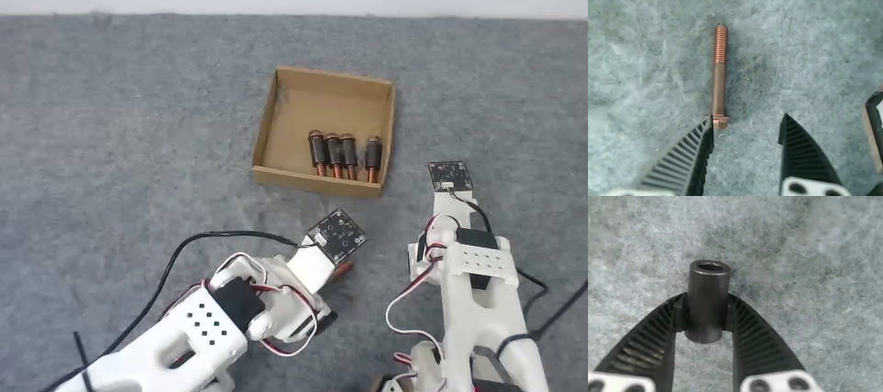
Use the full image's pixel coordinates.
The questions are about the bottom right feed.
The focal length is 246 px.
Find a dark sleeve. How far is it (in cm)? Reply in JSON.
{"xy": [707, 293], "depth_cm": 10.7}
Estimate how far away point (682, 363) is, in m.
0.140
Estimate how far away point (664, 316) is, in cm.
10.6
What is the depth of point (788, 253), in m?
0.124
